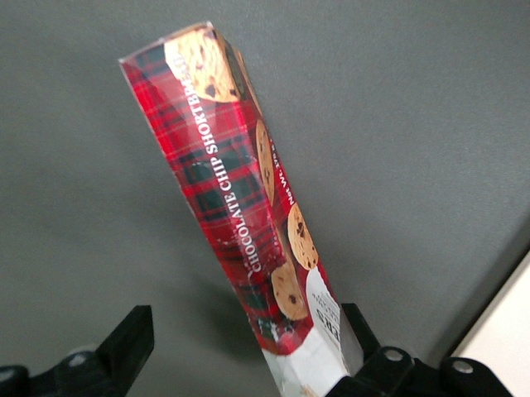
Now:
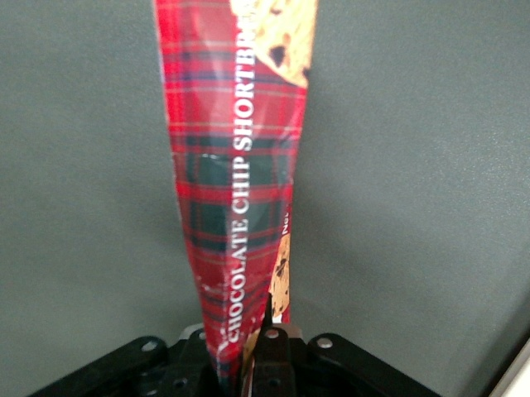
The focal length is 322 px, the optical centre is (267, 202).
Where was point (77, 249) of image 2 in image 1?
[127, 220]
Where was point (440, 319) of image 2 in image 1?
[416, 291]
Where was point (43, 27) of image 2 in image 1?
[116, 44]
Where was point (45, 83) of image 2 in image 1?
[113, 87]
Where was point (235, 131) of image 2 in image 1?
moved
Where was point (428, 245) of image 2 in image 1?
[409, 230]
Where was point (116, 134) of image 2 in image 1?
hidden
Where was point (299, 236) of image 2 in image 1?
[306, 218]
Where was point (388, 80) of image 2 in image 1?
[383, 98]
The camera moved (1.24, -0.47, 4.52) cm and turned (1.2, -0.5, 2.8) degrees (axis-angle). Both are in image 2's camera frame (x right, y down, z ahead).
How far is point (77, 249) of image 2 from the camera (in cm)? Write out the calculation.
Same point in image 1: (127, 220)
Lens distortion: small
Without the rotation = (127, 220) rotated by (-1.2, 0.5, -2.8) degrees = (131, 233)
Disparity in x = 131 - 77 = 54 px
Pixels from centre = 131 - 267 = -136 px
Depth = (focal length * move right - pixels from centre * move ahead) / disparity = (322 * 1.24 - (-136) * 4.52) / 54 = (399.28 - (-614.72)) / 54 = 1014 / 54 = 18.8 cm
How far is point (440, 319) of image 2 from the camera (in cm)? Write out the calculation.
Same point in image 1: (416, 291)
Lens distortion: small
Without the rotation = (416, 291) rotated by (-1.2, 0.5, -2.8) degrees = (425, 291)
Disparity in y = 291 - 319 = -28 px
Pixels from centre = 291 - 202 = 89 px
Depth = (focal length * move down - pixels from centre * move ahead) / disparity = (322 * (-0.47) - 89 * 4.52) / (-28) = (-151.34 - 402.28) / (-28) = -553.62 / (-28) = 19.8 cm
